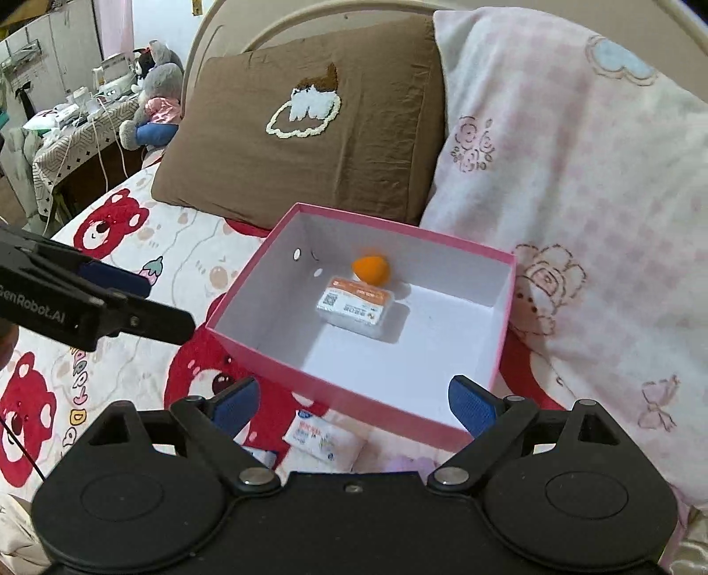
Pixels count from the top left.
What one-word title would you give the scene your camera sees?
Bedroom
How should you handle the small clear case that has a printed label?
Grip its sides gently
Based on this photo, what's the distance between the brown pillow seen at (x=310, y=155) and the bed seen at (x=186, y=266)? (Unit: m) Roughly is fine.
0.29 m
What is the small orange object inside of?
The open pink-rimmed box
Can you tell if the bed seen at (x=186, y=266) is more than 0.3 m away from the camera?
Yes
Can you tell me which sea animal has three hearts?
An octopus has three hearts.
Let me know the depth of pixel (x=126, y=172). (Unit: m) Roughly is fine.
1.02 m
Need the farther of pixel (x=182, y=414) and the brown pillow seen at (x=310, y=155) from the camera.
The brown pillow seen at (x=310, y=155)
